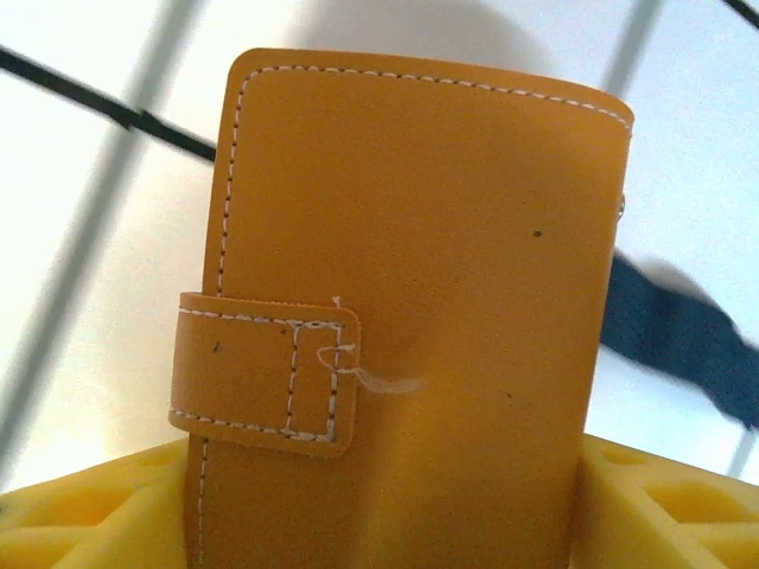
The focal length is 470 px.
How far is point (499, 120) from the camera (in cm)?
7.1
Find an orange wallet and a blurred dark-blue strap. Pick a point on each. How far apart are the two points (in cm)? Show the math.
Orange wallet: at (403, 320), depth ≈ 7.0 cm
Blurred dark-blue strap: at (676, 344), depth ≈ 13.8 cm
Difference across the image ≈ 8.6 cm
Depth difference = 13.8 − 7.0 = 6.8 cm
Total distance = √(difference across the image² + depth difference²) = √(8.6² + 6.8²) = 11.0 cm
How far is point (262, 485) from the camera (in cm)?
7.1
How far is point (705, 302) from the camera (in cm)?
13.9
